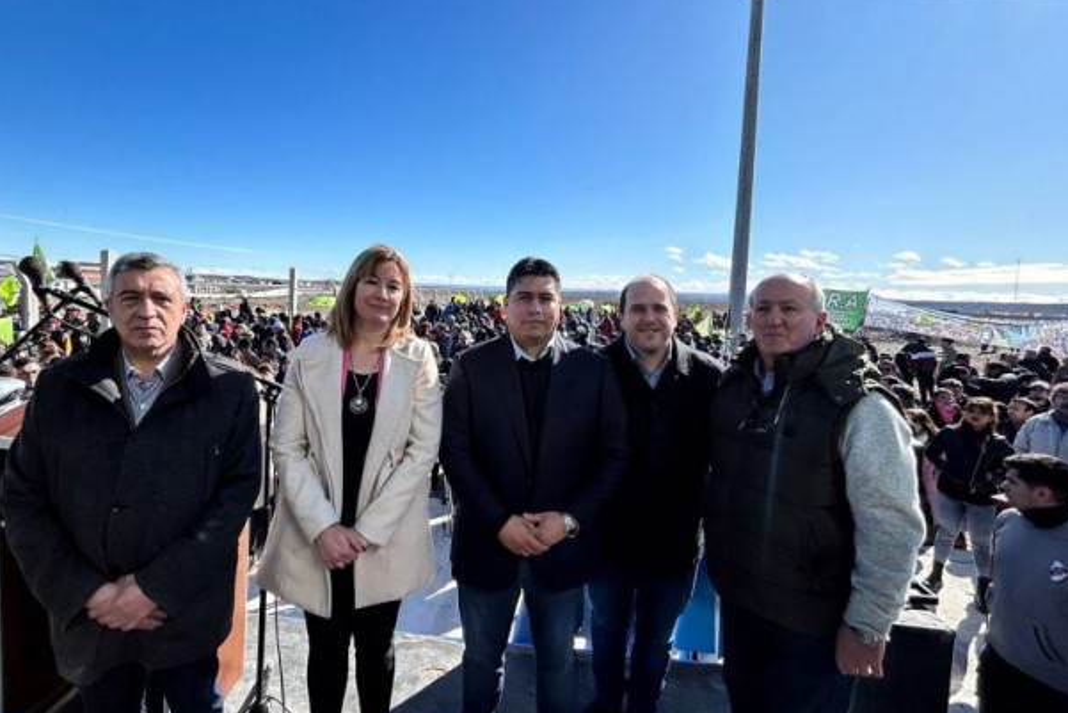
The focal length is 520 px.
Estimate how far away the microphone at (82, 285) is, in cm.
222.5
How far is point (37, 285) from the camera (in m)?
2.283
